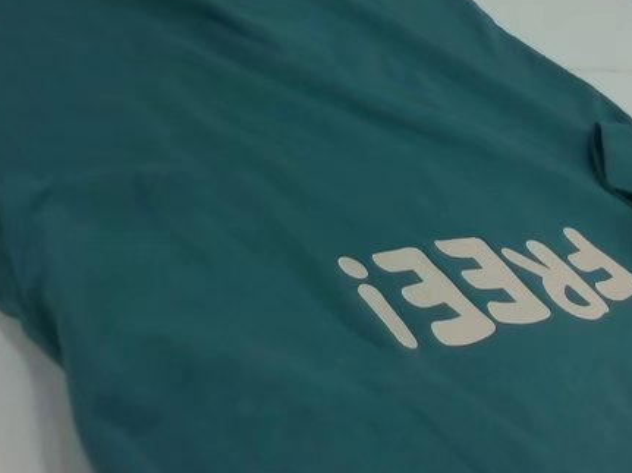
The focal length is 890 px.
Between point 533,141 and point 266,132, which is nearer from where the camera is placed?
point 266,132

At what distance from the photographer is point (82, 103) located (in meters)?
0.38

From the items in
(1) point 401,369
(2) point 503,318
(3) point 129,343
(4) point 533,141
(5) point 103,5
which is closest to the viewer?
(3) point 129,343

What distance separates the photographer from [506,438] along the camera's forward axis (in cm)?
31.8

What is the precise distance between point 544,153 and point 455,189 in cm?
10.2

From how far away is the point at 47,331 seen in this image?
267mm

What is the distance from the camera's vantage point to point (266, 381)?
290 mm

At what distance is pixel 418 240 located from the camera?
40.0 centimetres

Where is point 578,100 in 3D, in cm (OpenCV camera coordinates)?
(17.3, -9.0, 60.9)

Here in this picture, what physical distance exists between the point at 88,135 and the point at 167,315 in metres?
0.10

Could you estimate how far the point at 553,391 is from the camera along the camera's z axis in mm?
352

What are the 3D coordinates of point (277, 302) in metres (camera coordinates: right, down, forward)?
(-0.014, 0.024, 0.326)

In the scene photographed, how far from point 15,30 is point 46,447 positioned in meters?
0.23

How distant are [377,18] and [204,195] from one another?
27.3 cm

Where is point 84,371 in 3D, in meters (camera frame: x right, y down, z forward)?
(-0.067, 0.039, 0.256)

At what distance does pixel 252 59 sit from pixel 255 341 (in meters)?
0.21

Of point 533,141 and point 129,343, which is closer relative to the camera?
point 129,343

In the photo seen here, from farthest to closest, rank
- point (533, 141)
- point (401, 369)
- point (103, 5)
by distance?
point (533, 141), point (103, 5), point (401, 369)

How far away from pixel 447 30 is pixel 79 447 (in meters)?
0.46

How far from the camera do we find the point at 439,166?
46.2 cm

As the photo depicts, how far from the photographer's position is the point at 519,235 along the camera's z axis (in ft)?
1.45

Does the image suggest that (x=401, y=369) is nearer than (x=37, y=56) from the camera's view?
Yes

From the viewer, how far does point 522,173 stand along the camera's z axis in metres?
0.49
